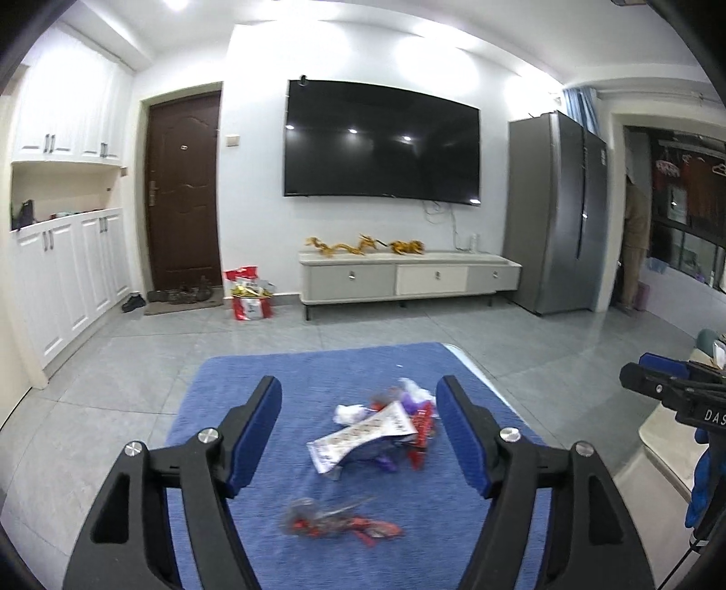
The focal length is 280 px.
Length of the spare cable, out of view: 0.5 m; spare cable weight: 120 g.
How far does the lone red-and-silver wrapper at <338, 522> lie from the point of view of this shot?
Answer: Approximately 0.2 m.
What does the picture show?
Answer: A gripper is held over a blue surface with scattered wrappers, in a bright room with a wall-mounted TV, a long low cabinet, a grey refrigerator and a brown door.
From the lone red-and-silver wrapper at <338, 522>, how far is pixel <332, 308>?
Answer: Approximately 1.9 m.
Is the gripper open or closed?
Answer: The gripper is open.
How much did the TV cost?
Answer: I can't tell the TV's price from the photo.
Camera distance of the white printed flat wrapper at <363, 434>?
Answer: Approximately 0.3 m.
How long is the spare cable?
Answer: The spare cable is 0.5 m long.
